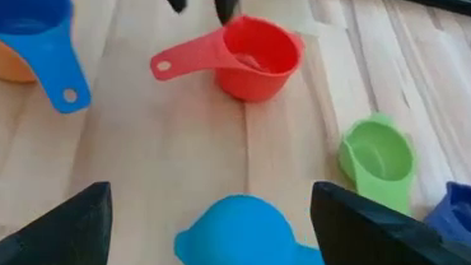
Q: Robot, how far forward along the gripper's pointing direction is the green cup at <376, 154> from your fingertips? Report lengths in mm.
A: 235 millimeters.
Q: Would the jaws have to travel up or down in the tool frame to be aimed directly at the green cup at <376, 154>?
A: Down.
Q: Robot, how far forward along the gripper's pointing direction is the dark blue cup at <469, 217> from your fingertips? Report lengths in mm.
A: 207 millimeters.
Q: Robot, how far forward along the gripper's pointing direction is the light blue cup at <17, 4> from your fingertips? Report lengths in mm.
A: 269 millimeters.
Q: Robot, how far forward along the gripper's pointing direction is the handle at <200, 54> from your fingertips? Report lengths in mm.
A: 256 millimeters.
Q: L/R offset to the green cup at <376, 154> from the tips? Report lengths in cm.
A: 16 centimeters to the right.
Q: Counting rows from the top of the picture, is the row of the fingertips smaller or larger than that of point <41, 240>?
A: Smaller.
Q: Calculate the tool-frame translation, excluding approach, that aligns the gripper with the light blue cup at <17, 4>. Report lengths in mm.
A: 149 millimeters to the left, 30 millimeters up.
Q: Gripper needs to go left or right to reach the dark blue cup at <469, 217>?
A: Right.
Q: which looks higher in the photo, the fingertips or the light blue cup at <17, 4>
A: The light blue cup at <17, 4>.
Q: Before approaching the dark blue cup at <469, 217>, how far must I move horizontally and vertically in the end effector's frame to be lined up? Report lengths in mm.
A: 238 millimeters to the right, 140 millimeters down.
